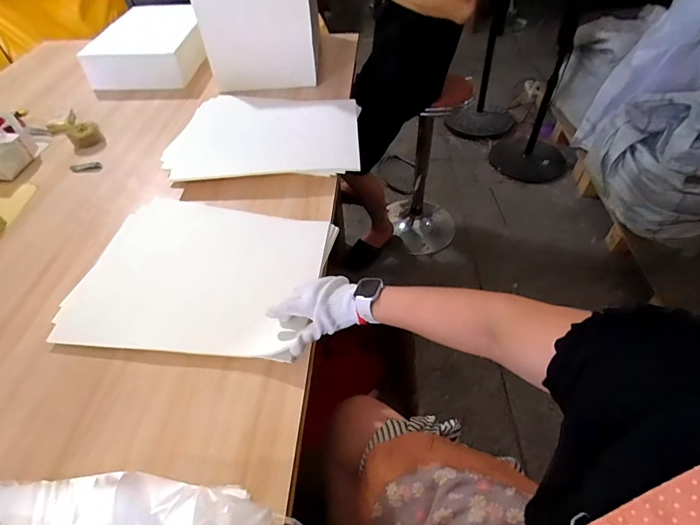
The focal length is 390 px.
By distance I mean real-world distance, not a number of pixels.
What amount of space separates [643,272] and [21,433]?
2.12 m

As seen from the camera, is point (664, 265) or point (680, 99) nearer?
point (680, 99)

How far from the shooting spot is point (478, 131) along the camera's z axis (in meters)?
2.54

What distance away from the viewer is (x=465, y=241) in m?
1.98

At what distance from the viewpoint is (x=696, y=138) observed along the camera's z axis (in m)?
1.45

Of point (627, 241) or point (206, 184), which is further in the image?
point (627, 241)

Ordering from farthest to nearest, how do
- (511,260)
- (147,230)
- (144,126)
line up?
(511,260), (144,126), (147,230)

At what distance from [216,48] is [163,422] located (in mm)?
1011

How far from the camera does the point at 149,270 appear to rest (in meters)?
0.70

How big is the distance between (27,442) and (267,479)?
0.35 m

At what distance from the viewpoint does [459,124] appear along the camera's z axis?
249.2 centimetres

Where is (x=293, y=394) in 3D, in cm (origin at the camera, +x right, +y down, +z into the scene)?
(-8.3, 19.3, 57.2)

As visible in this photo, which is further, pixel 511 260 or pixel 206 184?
pixel 511 260

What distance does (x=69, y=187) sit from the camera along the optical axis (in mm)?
930

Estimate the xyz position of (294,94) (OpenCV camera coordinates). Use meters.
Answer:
(-0.179, -0.538, 1.259)

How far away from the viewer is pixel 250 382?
0.58m

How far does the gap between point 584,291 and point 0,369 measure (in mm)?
1937

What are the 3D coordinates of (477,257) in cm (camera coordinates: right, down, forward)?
(62.6, -2.3, 192.1)

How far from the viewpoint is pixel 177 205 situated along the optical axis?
2.747ft

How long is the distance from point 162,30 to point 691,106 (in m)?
1.85

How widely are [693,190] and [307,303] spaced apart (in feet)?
5.34

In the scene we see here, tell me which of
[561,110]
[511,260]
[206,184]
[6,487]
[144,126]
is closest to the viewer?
[6,487]

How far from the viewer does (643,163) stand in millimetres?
1530
